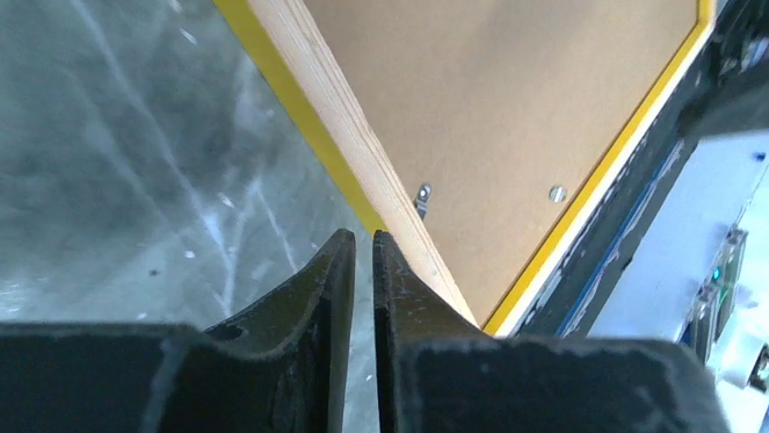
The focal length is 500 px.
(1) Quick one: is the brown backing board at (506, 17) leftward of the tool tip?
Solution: No
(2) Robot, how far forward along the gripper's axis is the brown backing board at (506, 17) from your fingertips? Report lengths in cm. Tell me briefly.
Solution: About 12.0 centimetres along the axis.
